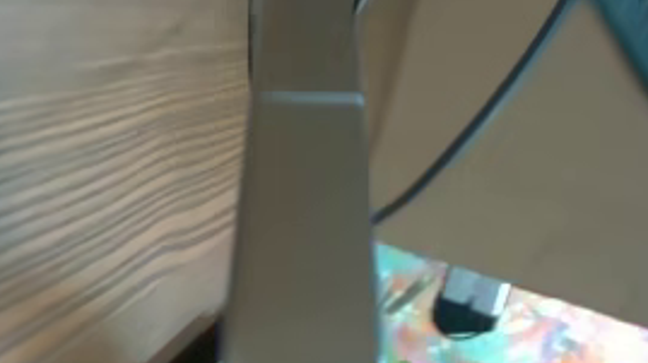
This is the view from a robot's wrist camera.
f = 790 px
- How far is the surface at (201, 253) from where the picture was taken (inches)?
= 20
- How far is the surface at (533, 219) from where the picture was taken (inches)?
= 37
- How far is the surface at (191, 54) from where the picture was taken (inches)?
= 16
